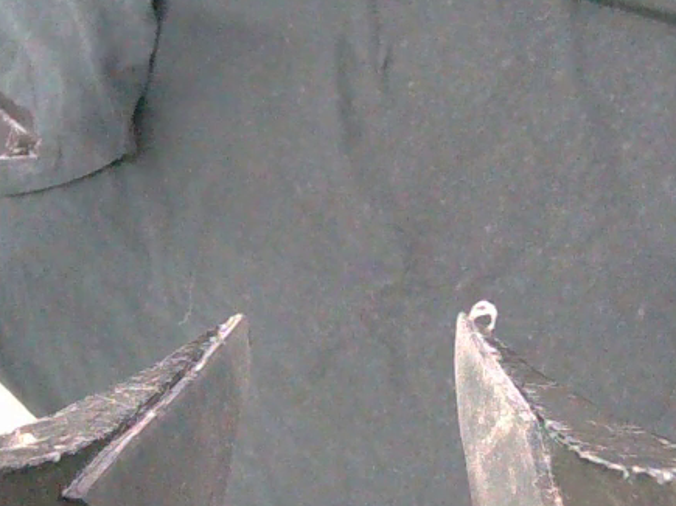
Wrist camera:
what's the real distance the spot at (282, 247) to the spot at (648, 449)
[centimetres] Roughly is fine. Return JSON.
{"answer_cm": 28}
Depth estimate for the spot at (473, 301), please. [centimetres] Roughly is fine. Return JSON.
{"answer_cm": 28}
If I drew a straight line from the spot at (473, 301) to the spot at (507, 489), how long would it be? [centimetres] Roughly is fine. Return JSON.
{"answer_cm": 20}
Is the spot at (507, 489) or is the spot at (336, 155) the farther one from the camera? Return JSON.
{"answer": "spot at (336, 155)"}
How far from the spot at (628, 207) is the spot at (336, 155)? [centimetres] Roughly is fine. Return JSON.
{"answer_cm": 15}
